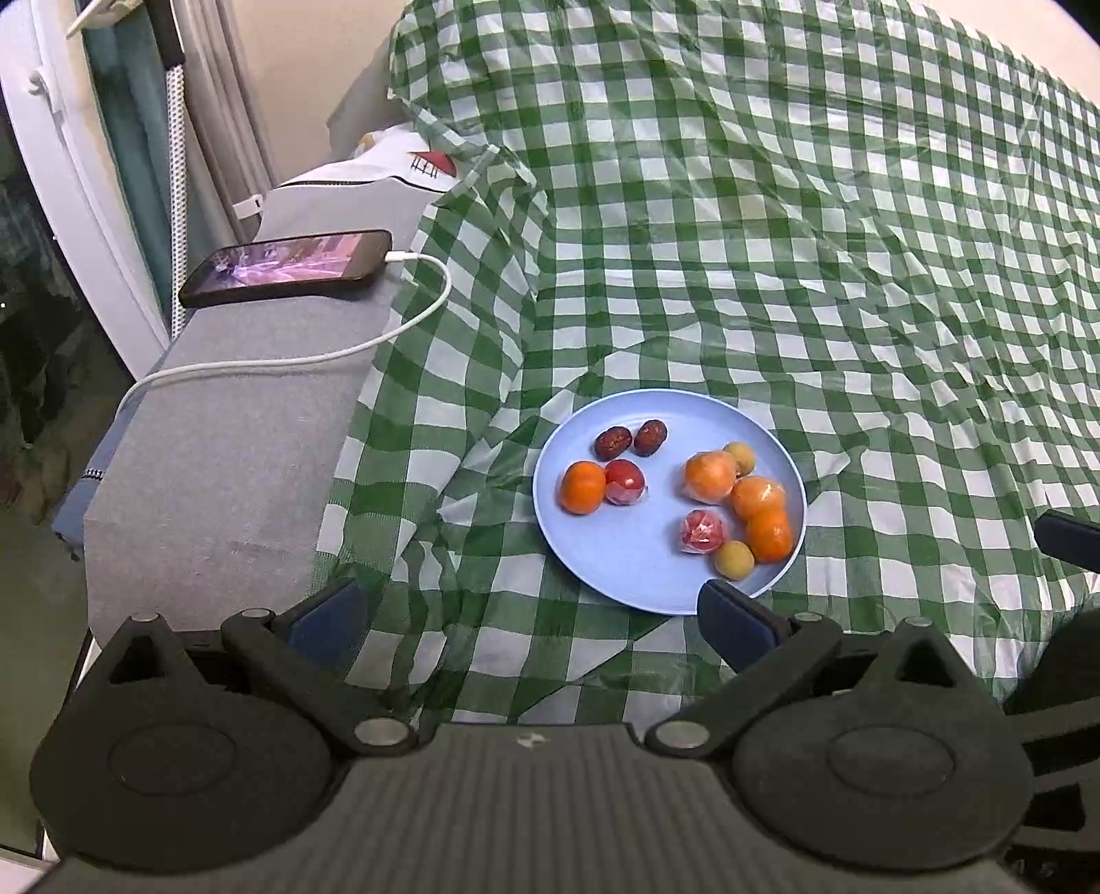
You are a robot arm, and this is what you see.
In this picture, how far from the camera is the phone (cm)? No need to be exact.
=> 32 cm.
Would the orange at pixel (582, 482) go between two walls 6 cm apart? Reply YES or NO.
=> YES.
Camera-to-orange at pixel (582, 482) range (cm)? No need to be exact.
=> 35 cm.
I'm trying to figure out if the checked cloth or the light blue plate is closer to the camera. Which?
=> The light blue plate.
